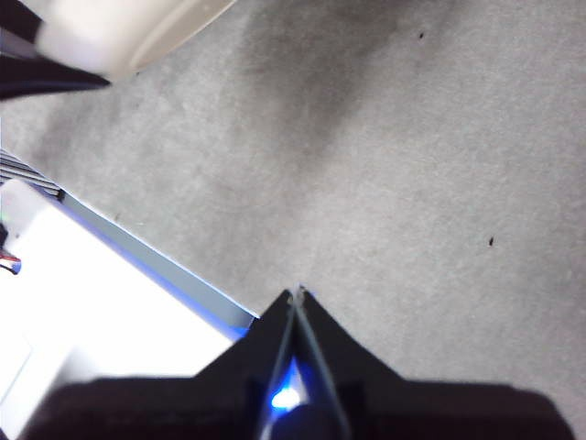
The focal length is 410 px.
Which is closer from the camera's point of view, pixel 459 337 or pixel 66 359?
pixel 459 337

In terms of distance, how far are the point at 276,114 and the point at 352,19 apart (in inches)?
3.98

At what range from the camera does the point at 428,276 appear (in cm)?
29.0

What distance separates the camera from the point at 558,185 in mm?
265

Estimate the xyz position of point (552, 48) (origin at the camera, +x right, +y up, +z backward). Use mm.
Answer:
(171, 116, -280)

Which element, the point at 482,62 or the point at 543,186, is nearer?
the point at 543,186

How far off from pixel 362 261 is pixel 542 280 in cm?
11.7

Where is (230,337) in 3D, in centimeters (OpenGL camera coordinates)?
(-5.9, -10.1, -34.9)

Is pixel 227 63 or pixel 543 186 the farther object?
pixel 227 63

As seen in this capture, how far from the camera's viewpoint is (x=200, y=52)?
0.417 metres

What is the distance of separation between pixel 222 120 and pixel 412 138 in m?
0.179

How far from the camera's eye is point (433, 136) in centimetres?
30.4

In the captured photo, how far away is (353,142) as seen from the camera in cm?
33.0

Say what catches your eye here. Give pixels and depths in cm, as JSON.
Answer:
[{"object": "plate", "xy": [128, 27], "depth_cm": 19.3}]

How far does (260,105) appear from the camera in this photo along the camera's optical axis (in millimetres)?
374

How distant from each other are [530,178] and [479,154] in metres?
0.036

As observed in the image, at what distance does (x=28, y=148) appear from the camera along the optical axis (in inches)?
20.37

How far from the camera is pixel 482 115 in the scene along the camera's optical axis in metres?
0.292
